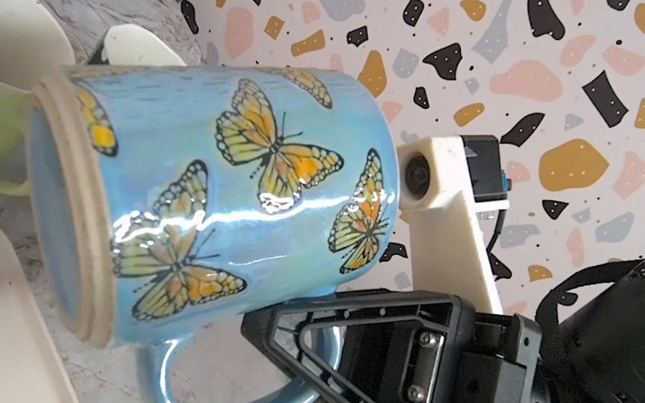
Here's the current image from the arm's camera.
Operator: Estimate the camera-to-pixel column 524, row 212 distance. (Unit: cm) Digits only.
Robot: 60.4
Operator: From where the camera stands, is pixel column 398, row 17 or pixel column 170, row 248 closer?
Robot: pixel column 170, row 248
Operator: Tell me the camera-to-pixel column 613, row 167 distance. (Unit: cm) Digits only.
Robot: 56.8
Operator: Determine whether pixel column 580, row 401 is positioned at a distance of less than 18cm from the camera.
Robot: No
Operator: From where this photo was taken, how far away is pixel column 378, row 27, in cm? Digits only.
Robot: 63.3
